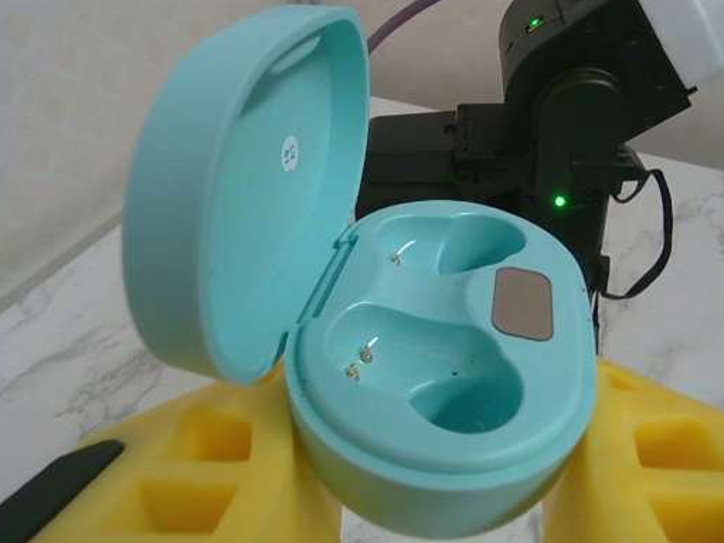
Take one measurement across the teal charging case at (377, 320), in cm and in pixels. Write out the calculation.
Real span ~ 6.9 cm
Edges: (166, 84), (537, 500)
Span in pixels = sqrt((537 - 166)**2 + (500 - 84)**2) = 557 px
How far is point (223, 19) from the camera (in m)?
0.679
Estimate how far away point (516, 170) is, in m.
0.251
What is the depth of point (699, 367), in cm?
42.6
